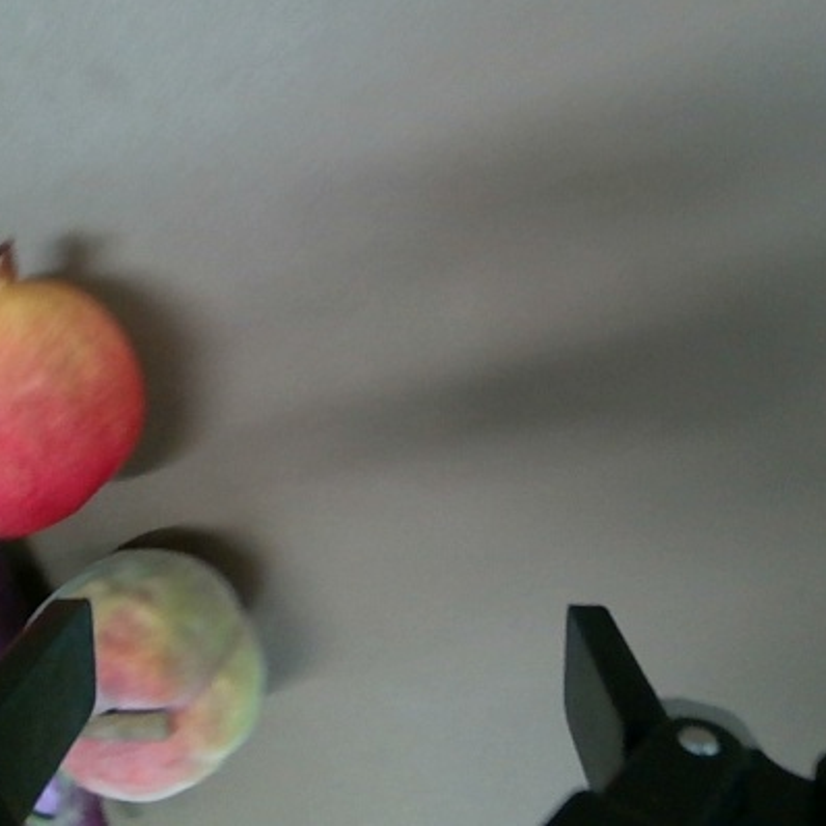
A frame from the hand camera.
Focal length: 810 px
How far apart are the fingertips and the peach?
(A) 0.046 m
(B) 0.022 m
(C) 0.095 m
C
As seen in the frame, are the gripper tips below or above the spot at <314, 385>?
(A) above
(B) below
B
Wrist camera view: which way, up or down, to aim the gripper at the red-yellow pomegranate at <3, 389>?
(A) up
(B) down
A
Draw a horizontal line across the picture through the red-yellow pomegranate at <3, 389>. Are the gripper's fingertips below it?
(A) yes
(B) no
A
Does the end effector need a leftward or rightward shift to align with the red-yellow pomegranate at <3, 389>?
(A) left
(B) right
A
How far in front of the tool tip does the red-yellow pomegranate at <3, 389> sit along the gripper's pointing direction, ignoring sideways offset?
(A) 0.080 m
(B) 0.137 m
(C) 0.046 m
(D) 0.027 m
C
